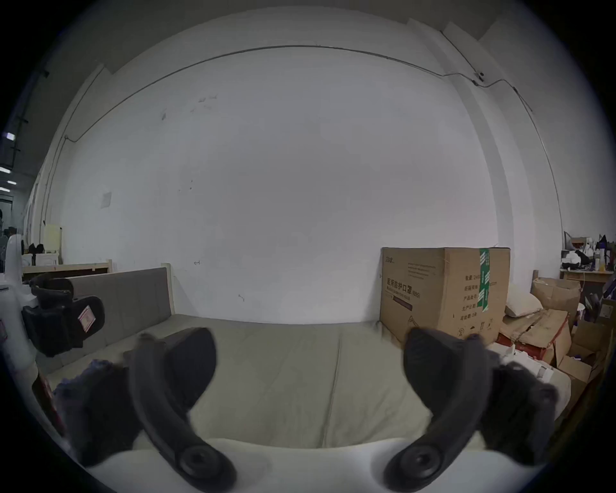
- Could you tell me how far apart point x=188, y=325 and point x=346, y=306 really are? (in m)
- I'd say 1.045m.
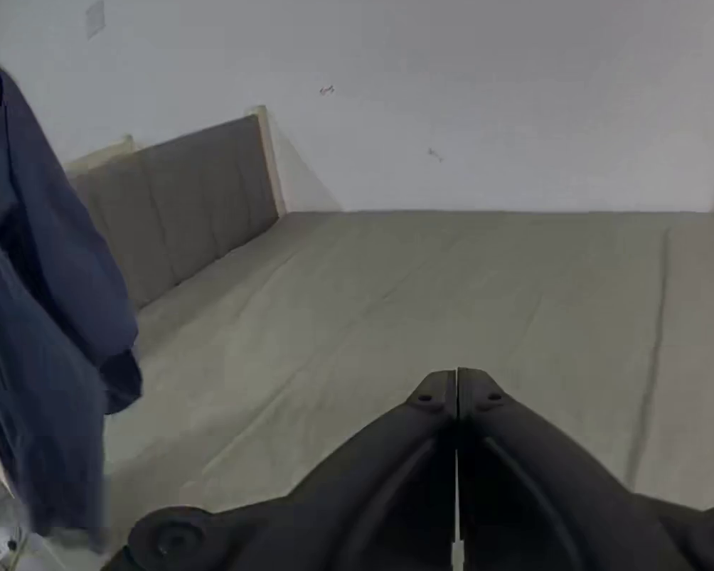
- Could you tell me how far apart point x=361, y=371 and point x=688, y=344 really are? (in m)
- I'd say 0.511m.
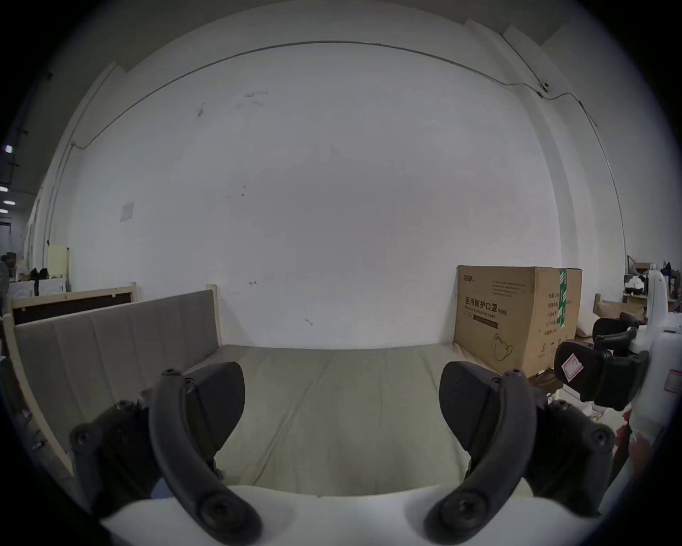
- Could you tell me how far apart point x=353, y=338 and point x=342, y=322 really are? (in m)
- I'd say 0.116m.
